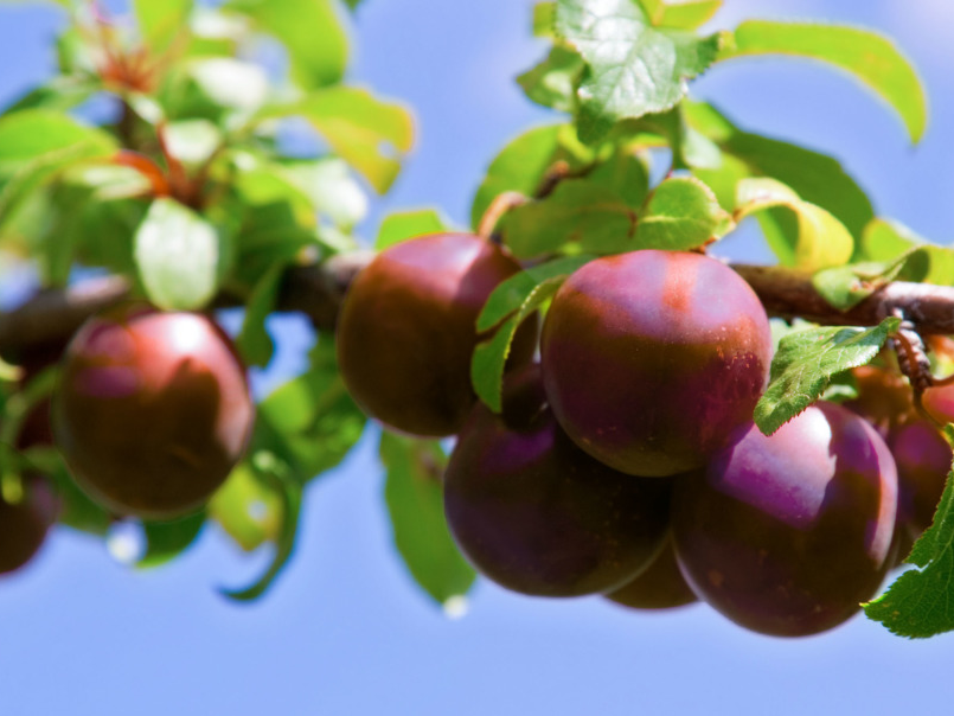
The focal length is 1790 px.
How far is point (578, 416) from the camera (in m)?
0.342
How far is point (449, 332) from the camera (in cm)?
38.5
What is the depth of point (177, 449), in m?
0.434
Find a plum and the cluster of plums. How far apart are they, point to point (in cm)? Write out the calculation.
Plum: pixel (789, 523), depth ~ 34.5 cm
Cluster of plums: pixel (687, 445), depth ~ 33.9 cm
Difference in the image plane ~ 2.5 cm
Depth difference = 34.5 - 33.9 = 0.6 cm
Total distance = sqrt(difference in the image plane**2 + depth difference**2) = sqrt(2.5**2 + 0.6**2) = 2.6 cm
